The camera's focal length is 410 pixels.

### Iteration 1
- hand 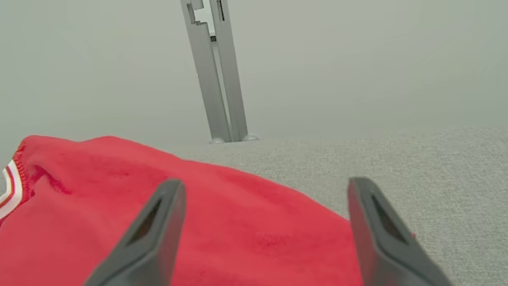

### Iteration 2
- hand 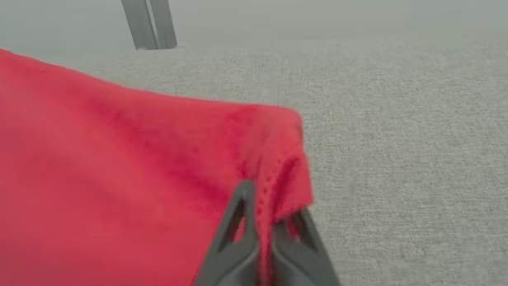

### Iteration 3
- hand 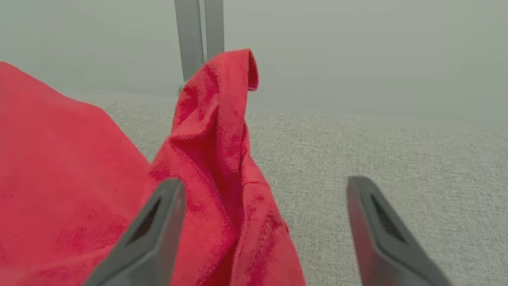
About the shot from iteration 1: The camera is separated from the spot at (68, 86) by 81 cm.
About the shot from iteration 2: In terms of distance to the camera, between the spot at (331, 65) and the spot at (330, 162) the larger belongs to the spot at (331, 65).
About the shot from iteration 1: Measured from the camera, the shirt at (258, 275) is 23 cm away.
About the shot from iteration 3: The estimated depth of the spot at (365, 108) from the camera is 68 cm.
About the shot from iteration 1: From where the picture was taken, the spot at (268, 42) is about 73 cm away.
